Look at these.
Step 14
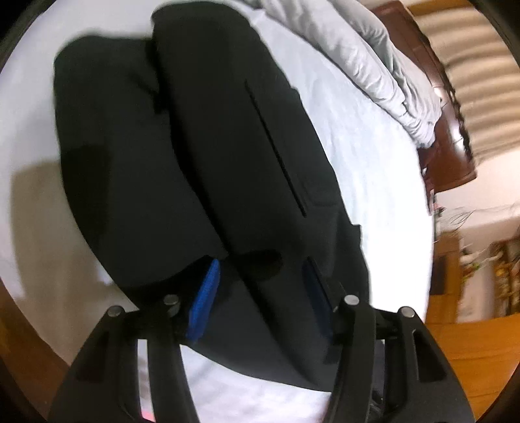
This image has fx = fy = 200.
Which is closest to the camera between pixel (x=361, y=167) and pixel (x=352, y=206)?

Pixel (x=352, y=206)

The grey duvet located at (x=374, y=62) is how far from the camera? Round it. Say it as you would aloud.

Fifteen inches

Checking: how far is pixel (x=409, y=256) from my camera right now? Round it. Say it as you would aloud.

Twenty-one inches

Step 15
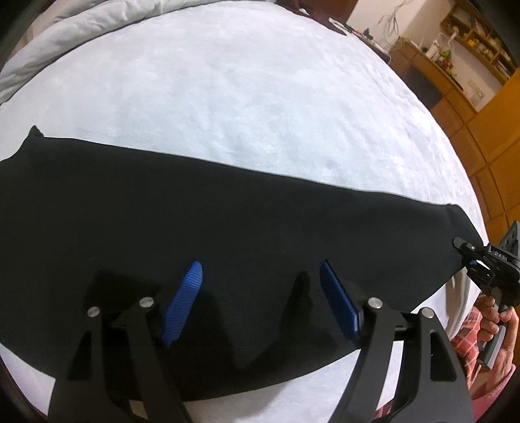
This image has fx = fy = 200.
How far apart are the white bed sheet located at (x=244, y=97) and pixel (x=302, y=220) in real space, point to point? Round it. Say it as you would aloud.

Seven inches

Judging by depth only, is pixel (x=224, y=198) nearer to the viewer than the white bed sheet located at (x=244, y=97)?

Yes

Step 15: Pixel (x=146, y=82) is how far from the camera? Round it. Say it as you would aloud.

Eight inches

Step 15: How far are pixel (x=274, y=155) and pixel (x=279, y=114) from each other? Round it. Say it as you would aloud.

Three inches

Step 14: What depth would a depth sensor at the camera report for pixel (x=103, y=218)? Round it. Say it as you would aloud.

Three inches

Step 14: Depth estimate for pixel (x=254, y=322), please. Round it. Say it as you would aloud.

Six inches

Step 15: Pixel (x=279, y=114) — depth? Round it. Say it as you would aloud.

Nine inches

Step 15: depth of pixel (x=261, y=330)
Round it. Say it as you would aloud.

Five inches

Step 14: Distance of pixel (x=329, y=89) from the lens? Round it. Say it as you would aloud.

Thirteen inches

